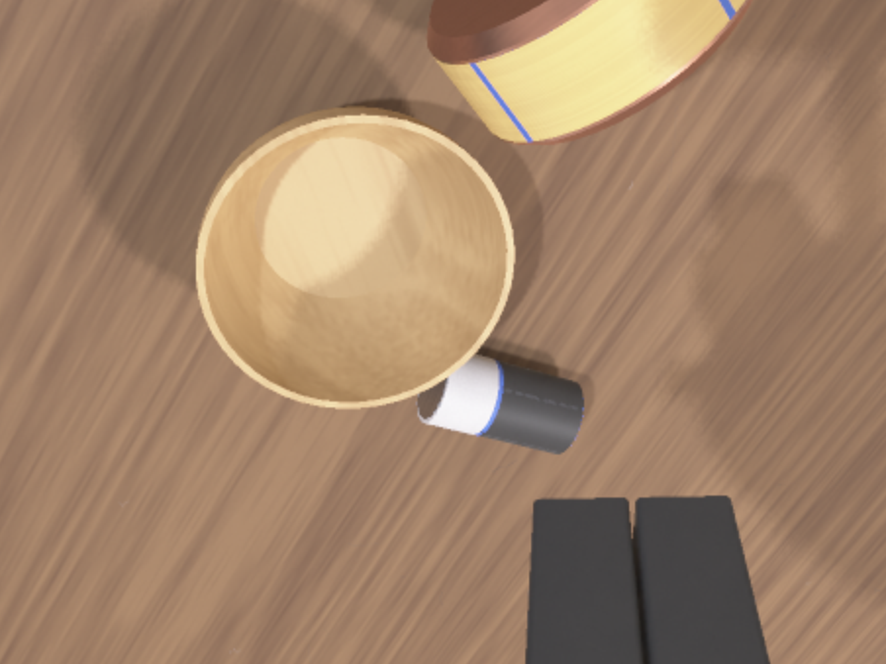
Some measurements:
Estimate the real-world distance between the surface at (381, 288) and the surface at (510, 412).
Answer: 5.7 cm
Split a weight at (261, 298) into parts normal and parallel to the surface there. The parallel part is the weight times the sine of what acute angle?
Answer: 56 deg
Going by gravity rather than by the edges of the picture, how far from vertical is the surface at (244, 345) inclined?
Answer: 10 deg
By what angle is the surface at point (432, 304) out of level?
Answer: 60 deg
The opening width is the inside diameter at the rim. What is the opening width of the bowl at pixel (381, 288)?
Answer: 8.4 cm
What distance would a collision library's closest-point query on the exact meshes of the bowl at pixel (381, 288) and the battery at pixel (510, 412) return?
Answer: 1.3 cm
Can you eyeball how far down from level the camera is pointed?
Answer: 60 deg
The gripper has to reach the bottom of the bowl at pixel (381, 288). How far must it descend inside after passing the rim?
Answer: 3.8 cm
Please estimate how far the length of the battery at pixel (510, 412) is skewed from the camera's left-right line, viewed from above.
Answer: 22 deg
